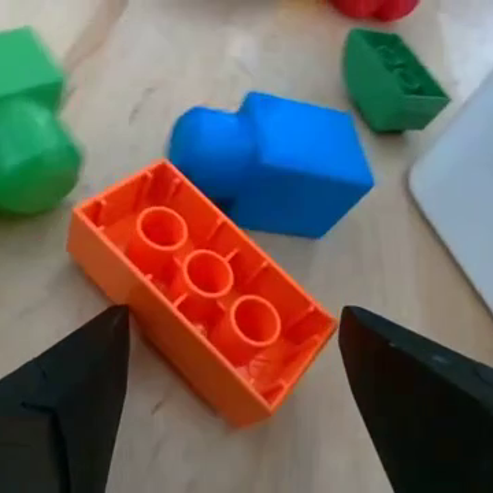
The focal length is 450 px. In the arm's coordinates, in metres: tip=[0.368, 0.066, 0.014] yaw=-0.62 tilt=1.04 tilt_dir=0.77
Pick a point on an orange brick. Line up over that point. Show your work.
Orange brick: at (236, 323)
Where the gripper would land: (240, 324)
Offset right in the picture ≈ 0.000 m
Offset up in the picture ≈ 0.001 m
Picture right, in the arm's axes = (cos(yaw), sin(yaw)) = (cos(-0.62), sin(-0.62)) = (0.814, -0.581)
Picture up, in the arm's axes = (-sin(yaw), cos(yaw)) = (0.581, 0.814)
Move = offset right * picture right + offset up * picture up = 0.000 * (0.814, -0.581) + 0.001 * (0.581, 0.814) = (0.001, 0.001) m
New position = tip + move = (0.368, 0.066) + (0.001, 0.001) = (0.369, 0.067) m
Distance to move = sqrt(0.001^2 + 0.001^2) = 0.001 m
Lined up before the move (within 0.02 m)? 0.001 < 0.02, so yes
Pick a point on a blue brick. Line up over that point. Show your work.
Blue brick: at (271, 159)
Where the gripper would land: (240, 324)
Offset right in the picture ≈ 0.007 m
Offset up in the picture ≈ 0.048 m
Picture right, in the arm's axes = (cos(yaw), sin(yaw)) = (cos(-0.62), sin(-0.62)) = (0.814, -0.581)
Picture up, in the arm's axes = (-sin(yaw), cos(yaw)) = (0.581, 0.814)
Move = offset right * picture right + offset up * picture up = 0.007 * (0.814, -0.581) + 0.048 * (0.581, 0.814) = (0.034, 0.035) m
New position = tip + move = (0.368, 0.066) + (0.034, 0.035) = (0.402, 0.101) m
Distance to move = sqrt(0.034^2 + 0.035^2) = 0.049 m
Lined up before the move (within 0.02 m)? 0.049 >= 0.02, so no
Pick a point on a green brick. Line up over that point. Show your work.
Green brick: at (400, 97)
Where the gripper would land: (240, 324)
Offset right in the picture ≈ 0.075 m
Offset up in the picture ≈ 0.114 m
Picture right, in the arm's axes = (cos(yaw), sin(yaw)) = (cos(-0.62), sin(-0.62)) = (0.814, -0.581)
Picture up, in the arm's axes = (-sin(yaw), cos(yaw)) = (0.581, 0.814)
Move = offset right * picture right + offset up * picture up = 0.075 * (0.814, -0.581) + 0.114 * (0.581, 0.814) = (0.127, 0.049) m
New position = tip + move = (0.368, 0.066) + (0.127, 0.049) = (0.495, 0.115) m
Distance to move = sqrt(0.127^2 + 0.049^2) = 0.136 m
Lined up before the move (within 0.02 m)? 0.136 >= 0.02, so no
